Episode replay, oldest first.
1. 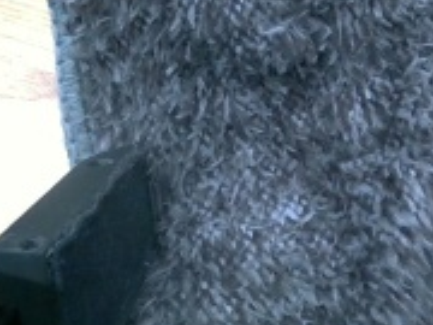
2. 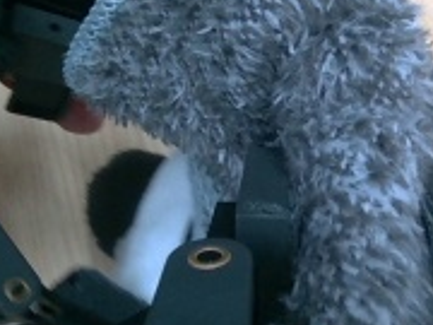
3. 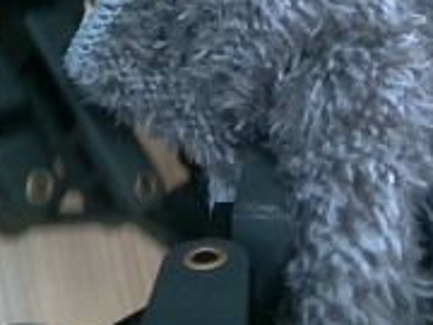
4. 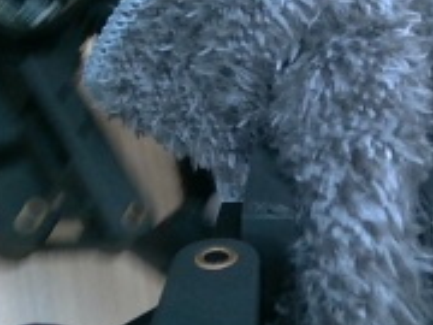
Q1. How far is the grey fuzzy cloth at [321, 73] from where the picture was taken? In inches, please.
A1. 3.4

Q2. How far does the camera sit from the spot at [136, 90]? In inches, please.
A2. 4.1

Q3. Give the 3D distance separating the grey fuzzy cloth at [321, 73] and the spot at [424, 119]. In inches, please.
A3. 0.8

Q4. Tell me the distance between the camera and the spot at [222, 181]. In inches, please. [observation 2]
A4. 4.0

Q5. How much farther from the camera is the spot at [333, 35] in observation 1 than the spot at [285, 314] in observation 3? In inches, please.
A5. 0.9

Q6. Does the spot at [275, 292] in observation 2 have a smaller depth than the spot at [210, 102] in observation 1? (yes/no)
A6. yes

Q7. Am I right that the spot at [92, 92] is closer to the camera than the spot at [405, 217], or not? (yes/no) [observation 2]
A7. no

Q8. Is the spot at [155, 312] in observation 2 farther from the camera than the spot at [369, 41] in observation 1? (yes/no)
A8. no

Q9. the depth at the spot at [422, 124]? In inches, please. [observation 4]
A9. 3.3

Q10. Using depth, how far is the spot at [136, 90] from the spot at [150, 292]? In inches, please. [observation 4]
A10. 5.1

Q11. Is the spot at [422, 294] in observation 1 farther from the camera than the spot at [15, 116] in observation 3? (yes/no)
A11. no

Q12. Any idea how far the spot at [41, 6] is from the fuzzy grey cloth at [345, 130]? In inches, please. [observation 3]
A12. 2.4

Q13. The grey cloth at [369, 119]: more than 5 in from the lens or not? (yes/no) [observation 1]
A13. no

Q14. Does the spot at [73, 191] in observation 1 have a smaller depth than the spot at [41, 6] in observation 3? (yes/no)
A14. yes

